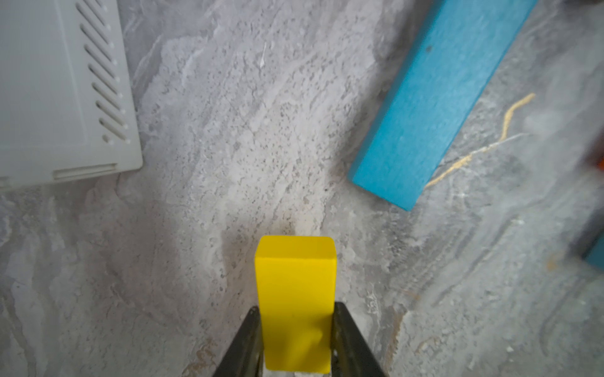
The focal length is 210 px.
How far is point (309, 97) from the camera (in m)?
0.098
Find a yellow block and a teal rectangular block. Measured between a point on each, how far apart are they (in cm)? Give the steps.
Yellow block: pixel (296, 262), depth ≈ 7.5 cm
Teal rectangular block: pixel (464, 40), depth ≈ 7.7 cm
Difference across the image ≈ 9.8 cm
Depth difference = 7.7 − 7.5 = 0.2 cm
Total distance = √(difference across the image² + depth difference²) = √(9.8² + 0.2²) = 9.8 cm
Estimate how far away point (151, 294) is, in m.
0.129
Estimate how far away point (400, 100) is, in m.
0.083
